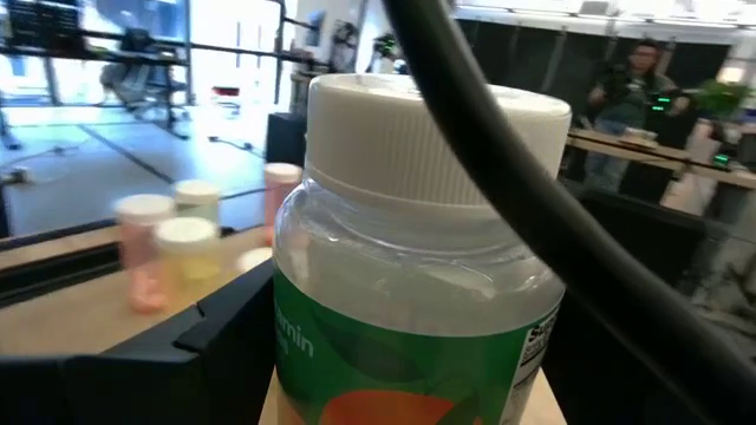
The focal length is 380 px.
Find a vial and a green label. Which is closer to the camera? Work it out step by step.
Vial: pixel (143, 210), depth ≈ 19.0 cm
Green label: pixel (366, 376), depth ≈ 6.2 cm
Depths: 6.2 < 19.0
Answer: green label
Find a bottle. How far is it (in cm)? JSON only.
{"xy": [418, 295], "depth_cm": 5.8}
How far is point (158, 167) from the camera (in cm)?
300.1
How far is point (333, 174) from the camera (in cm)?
6.1
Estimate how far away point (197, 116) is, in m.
4.546
